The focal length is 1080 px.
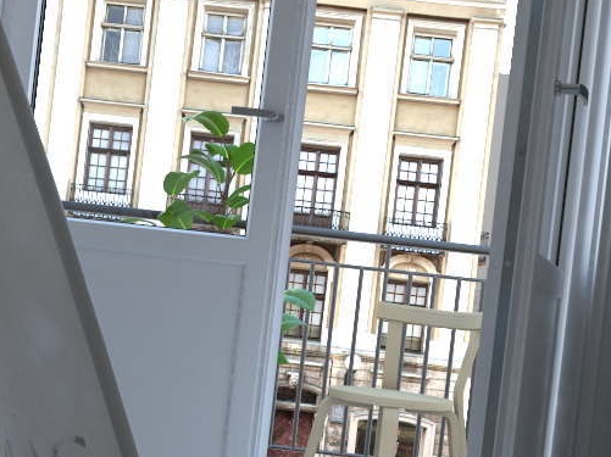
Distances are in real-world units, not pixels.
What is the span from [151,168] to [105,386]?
90 cm

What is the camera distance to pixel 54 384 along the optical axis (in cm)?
145

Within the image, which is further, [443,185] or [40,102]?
[443,185]

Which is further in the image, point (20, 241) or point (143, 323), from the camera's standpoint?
point (143, 323)

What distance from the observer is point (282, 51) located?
233cm

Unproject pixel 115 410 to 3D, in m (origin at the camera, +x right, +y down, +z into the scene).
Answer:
(-0.27, 0.25, 1.49)

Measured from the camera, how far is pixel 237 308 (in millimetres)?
2296

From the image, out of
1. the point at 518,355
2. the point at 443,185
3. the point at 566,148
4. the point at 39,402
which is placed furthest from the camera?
the point at 443,185

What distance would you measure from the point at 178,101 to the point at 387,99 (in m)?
22.8

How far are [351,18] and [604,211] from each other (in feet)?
76.6

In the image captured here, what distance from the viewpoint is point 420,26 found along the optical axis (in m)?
25.1

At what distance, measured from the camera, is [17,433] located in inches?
53.4

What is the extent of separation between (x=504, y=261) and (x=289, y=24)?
0.83 metres

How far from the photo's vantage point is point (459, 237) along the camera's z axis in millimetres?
24744

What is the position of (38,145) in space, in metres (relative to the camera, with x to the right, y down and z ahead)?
(-0.37, -0.12, 1.50)

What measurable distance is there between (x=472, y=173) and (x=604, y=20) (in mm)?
22764

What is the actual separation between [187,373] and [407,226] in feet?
74.3

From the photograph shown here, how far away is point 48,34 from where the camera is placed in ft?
7.64

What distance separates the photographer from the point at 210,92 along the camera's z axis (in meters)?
2.33

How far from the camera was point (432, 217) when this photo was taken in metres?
25.0

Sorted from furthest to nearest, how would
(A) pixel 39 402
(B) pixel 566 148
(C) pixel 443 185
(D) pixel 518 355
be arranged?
1. (C) pixel 443 185
2. (B) pixel 566 148
3. (D) pixel 518 355
4. (A) pixel 39 402

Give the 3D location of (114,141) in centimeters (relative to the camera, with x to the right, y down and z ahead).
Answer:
(-41, -19, 232)

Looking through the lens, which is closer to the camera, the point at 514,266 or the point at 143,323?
the point at 514,266
